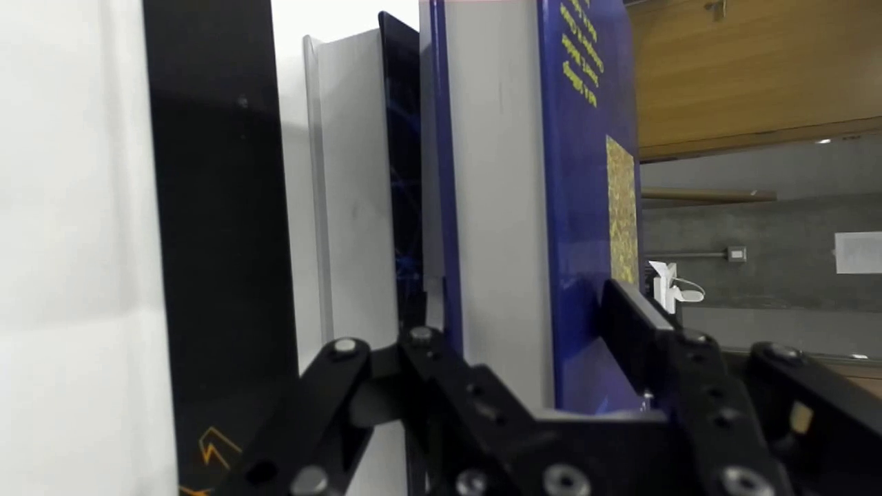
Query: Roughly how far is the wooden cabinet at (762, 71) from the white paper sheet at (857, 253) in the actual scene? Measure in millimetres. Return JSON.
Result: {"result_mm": 1248}
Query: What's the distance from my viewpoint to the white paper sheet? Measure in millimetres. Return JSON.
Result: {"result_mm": 2424}
